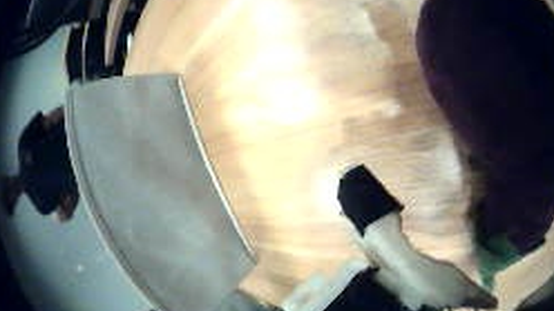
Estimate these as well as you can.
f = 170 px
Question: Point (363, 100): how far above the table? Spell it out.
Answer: Zero centimetres.

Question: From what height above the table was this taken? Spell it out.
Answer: Twelve centimetres.

